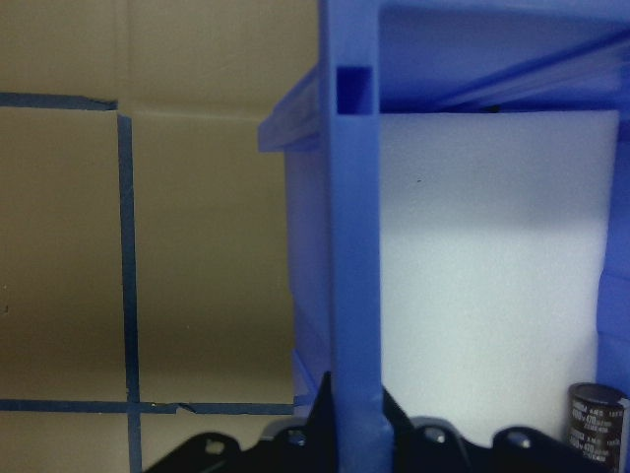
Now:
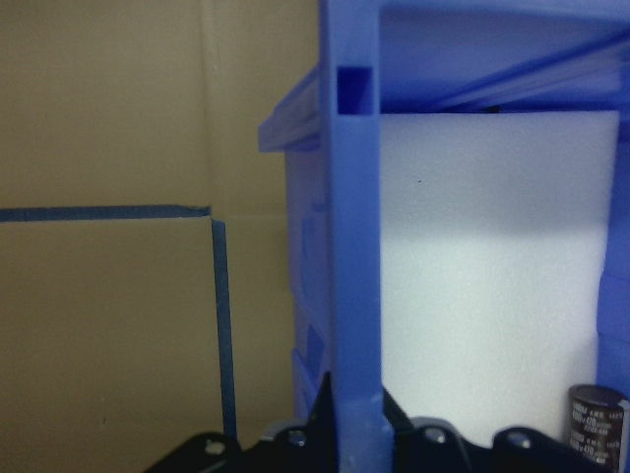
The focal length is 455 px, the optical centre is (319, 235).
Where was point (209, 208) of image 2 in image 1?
[115, 102]
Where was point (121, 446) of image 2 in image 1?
[23, 337]
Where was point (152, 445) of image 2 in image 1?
[53, 339]
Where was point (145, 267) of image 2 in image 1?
[49, 158]
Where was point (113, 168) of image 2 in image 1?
[19, 53]
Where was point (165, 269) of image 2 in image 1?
[70, 162]
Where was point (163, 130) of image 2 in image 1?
[71, 17]
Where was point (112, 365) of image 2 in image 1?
[15, 255]
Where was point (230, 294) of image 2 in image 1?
[135, 192]
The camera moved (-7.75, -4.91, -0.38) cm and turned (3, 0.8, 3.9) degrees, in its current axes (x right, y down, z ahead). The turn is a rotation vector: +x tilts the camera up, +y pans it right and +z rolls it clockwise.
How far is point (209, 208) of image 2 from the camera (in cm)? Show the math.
Match in image 1: (115, 102)
Lens distortion: small
With the camera's turn undone = (115, 102) rotated by (-3, -0.8, -3.9) degrees = (102, 141)
Disparity in x = 102 - 209 = -107 px
Pixels from centre = 102 - 319 = -217 px
Depth = (focal length × move right - pixels from centre × move ahead) / disparity = (455 × (-7.75) - (-217) × (-0.38)) / (-107) = (-3526.25 - 82.46) / (-107) = -3608.71 / (-107) = 33.7 cm
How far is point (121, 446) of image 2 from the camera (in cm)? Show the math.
Match in image 1: (23, 337)
Lens distortion: small
With the camera's turn undone = (23, 337) rotated by (-3, -0.8, -3.9) degrees = (18, 384)
Disparity in x = 18 - 121 = -103 px
Pixels from centre = 18 - 319 = -301 px
Depth = (focal length × move right - pixels from centre × move ahead) / disparity = (455 × (-7.75) - (-301) × (-0.38)) / (-103) = (-3526.25 - 114.38) / (-103) = -3640.63 / (-103) = 35.3 cm
